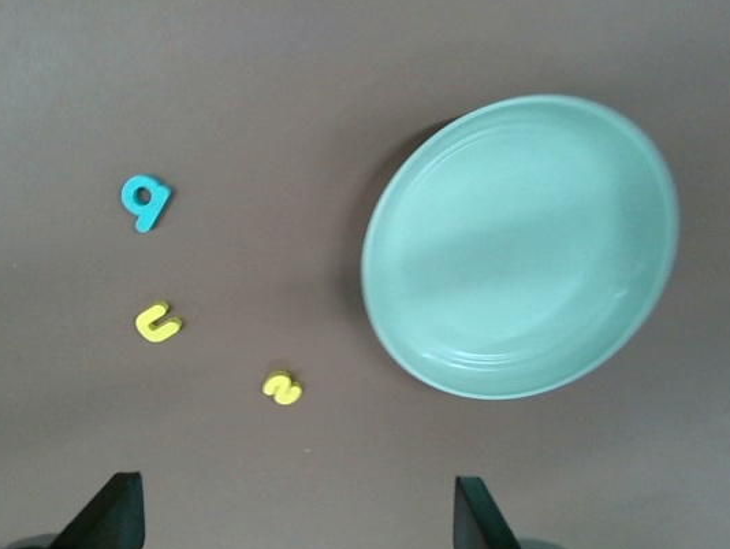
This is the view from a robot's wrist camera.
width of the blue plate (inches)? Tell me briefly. 7.9 inches, roughly.
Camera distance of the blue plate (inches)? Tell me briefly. Depth: 13.8 inches.
